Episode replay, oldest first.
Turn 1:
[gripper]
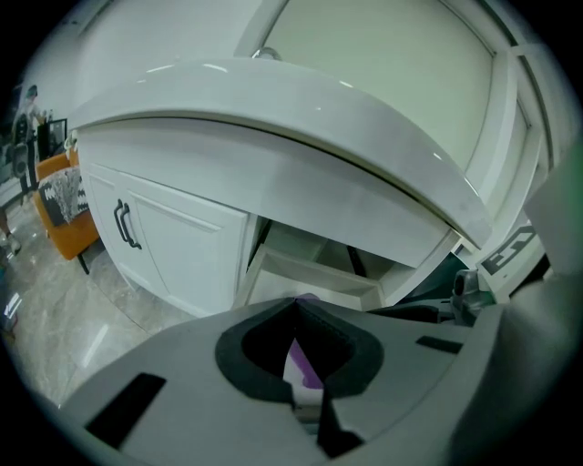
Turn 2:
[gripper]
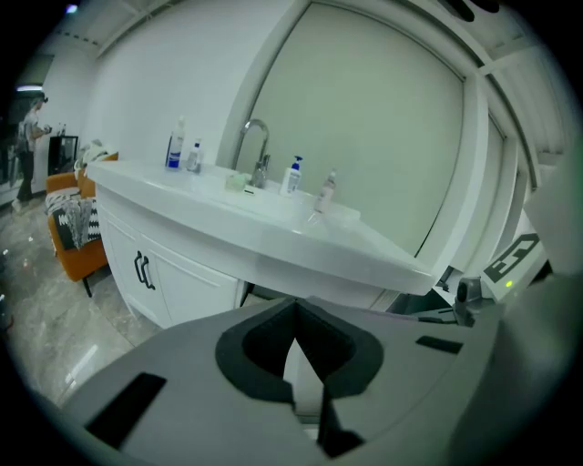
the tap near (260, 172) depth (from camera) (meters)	0.536
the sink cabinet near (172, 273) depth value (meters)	0.261
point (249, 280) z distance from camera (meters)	0.247
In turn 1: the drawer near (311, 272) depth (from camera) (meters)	0.242
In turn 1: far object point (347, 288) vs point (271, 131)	point (347, 288)
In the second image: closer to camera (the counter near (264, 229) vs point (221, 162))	counter near (264, 229)
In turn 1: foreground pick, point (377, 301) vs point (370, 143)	point (370, 143)
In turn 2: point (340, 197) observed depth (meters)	0.809
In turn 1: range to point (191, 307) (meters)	0.353
